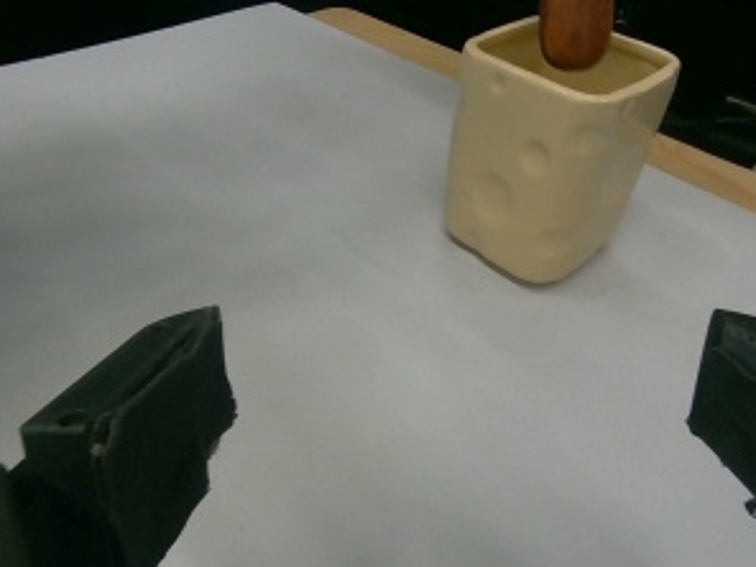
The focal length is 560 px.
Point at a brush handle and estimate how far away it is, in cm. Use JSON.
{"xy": [581, 26], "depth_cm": 23.5}
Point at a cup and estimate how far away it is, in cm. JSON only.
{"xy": [555, 126], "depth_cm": 23.7}
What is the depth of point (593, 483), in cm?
22.5
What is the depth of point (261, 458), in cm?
22.6
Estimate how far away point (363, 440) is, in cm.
23.4
